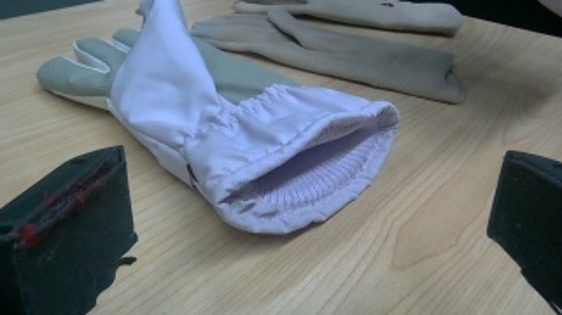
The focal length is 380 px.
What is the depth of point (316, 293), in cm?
14.4
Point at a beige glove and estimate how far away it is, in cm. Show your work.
Location: (410, 69)
Edges: (211, 19), (457, 80)
Apparent size = √((457 - 211)² + (80 - 19)²) = 253 px
Physical size ≈ 22.7 cm
Distance from the camera = focal length · physical size / apparent size = 380 · 22.7 / 253 = 34.1 cm
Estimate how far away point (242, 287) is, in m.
0.146
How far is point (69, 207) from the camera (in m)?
0.068
